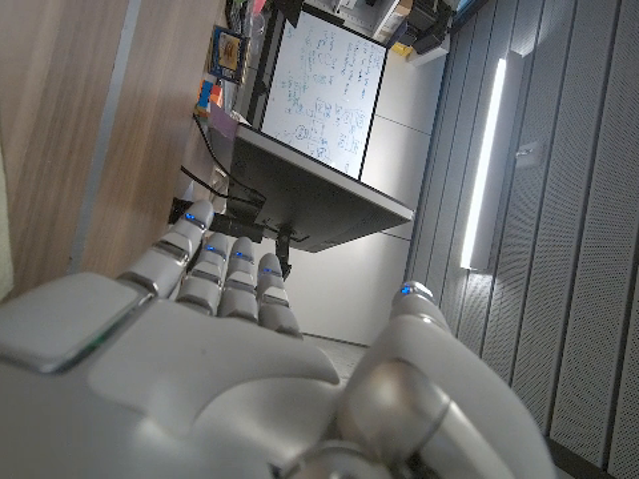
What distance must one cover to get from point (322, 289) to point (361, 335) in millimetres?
487

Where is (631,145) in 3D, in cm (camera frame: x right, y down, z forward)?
(123.2, -34.2, 126.7)

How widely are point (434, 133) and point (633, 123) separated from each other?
4.454ft

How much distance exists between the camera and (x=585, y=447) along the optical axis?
1181 millimetres

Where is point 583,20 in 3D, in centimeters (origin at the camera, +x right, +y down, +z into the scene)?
(129.0, -99.3, 156.7)

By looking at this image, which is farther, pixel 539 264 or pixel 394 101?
pixel 394 101

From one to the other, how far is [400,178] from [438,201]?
14.81 inches

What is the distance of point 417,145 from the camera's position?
2.558 metres

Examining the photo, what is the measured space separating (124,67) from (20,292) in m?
0.173

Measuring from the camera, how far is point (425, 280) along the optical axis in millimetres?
2240

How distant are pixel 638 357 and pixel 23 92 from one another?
1657 mm

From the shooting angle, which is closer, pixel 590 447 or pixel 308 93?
pixel 590 447

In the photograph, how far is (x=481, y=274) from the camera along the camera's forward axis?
1800 millimetres

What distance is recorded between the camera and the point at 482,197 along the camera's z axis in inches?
69.58

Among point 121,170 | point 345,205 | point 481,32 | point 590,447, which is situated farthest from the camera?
point 481,32

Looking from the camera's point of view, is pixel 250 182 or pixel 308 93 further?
pixel 308 93

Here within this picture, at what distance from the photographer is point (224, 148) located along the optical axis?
1.916 feet

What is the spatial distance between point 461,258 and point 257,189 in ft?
5.577

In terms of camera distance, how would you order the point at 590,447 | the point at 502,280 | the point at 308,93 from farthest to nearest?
the point at 308,93
the point at 502,280
the point at 590,447

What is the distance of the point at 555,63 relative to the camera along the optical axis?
165.7 centimetres

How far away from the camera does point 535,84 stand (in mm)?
1743

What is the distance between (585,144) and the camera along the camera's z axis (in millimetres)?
1430

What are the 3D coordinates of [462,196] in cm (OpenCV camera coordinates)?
(96.0, -26.8, 207.6)
